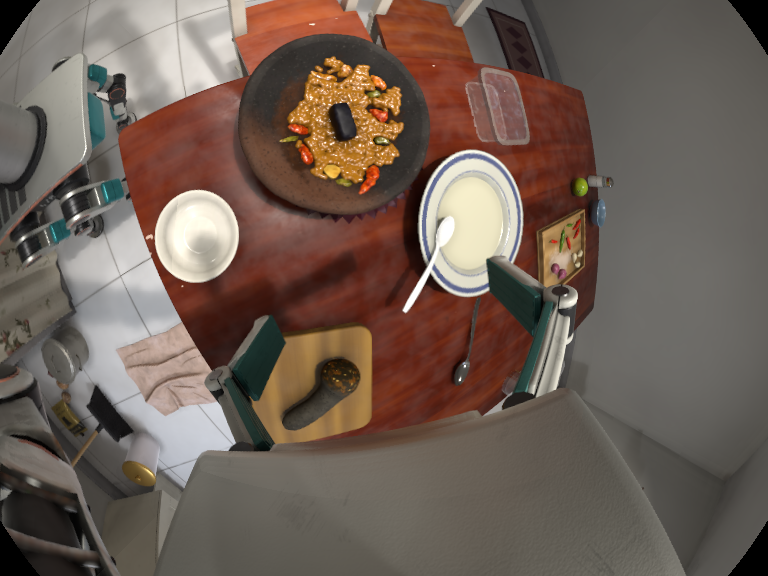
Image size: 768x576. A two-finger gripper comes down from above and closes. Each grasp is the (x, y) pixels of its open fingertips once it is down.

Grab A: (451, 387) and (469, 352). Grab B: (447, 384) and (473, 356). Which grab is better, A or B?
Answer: A

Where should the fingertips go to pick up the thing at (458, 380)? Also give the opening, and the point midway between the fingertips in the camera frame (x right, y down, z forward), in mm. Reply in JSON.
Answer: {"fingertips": [[453, 386], [469, 353]], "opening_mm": 80, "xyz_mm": [160, 170, 527]}

